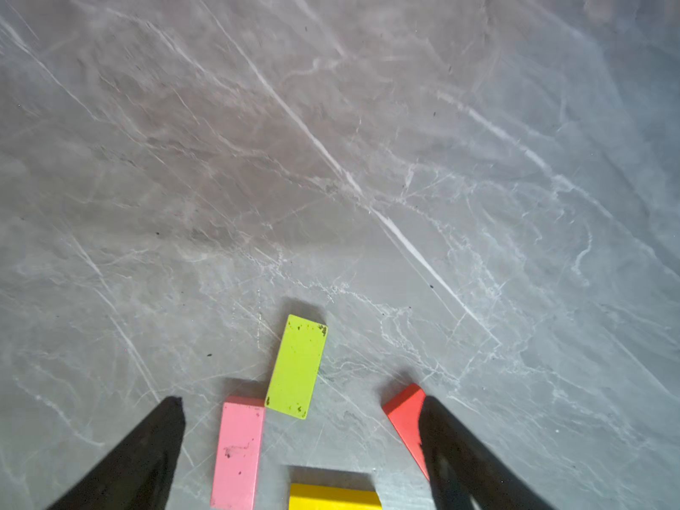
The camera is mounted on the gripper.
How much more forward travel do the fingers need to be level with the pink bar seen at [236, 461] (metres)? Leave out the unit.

0.050

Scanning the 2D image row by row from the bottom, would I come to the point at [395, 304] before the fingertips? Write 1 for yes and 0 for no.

0

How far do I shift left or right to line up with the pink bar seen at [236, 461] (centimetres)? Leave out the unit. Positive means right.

-4.1

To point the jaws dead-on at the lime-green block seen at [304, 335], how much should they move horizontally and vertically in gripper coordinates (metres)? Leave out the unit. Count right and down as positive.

0.004, 0.054

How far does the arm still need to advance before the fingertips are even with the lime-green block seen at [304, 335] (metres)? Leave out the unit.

0.095

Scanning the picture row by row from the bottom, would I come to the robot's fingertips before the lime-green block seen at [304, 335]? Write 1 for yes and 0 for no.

1

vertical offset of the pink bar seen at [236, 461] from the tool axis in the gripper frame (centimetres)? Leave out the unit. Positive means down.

11.4

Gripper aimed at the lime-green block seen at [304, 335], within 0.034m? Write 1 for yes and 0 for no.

0

